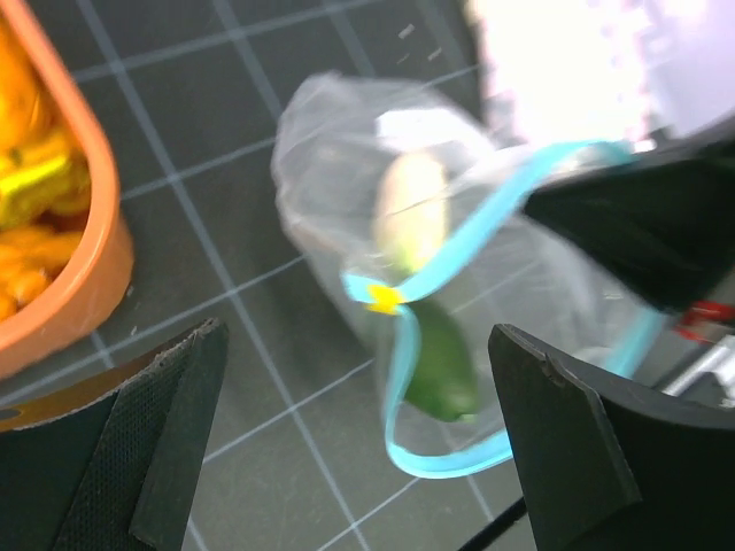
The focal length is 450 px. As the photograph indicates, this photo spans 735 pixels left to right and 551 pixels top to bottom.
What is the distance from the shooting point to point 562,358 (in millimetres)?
106

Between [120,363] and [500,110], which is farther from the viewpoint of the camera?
[500,110]

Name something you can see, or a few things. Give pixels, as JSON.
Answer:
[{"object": "zipper", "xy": [465, 235]}]

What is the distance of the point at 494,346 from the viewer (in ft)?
0.48

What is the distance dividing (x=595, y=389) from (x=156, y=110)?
1.327 ft

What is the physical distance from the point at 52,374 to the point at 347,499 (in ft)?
0.80

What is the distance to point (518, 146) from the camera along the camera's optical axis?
44.2 centimetres

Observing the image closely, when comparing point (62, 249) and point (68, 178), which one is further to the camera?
point (62, 249)

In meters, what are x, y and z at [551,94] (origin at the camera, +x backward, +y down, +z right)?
(-0.488, -0.200, 0.200)

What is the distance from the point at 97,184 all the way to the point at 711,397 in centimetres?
60.1

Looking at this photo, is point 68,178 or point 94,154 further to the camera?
point 68,178

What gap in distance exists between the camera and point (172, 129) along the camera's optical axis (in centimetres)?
38.2

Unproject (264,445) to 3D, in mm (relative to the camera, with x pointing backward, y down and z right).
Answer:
(-357, 134, -83)

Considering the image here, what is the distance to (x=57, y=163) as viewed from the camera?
0.727ft

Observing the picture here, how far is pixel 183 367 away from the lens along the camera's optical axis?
11.2 centimetres

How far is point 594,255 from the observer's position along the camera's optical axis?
0.20 meters

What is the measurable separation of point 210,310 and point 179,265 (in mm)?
44

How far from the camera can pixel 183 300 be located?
1.181 ft
